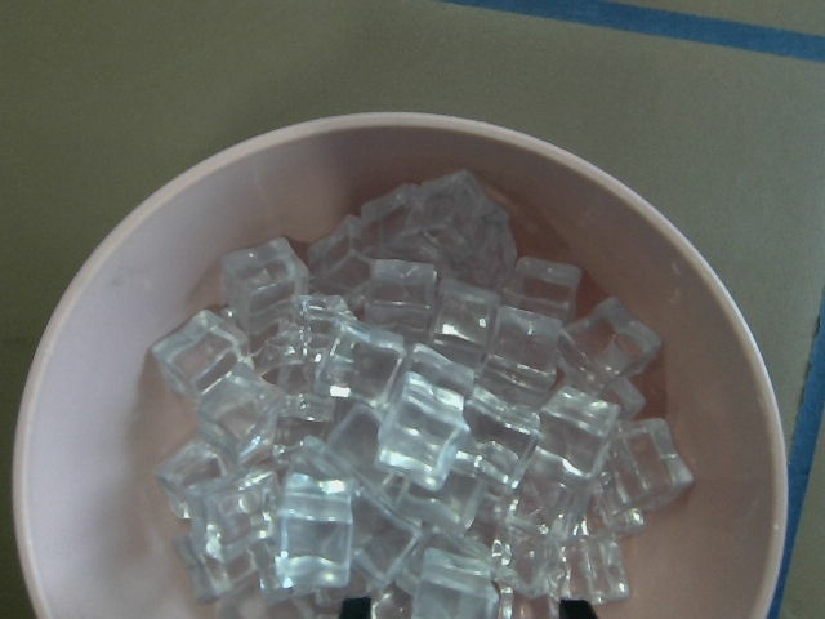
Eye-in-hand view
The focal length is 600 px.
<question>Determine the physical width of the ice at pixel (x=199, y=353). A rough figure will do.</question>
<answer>0.03 meters</answer>
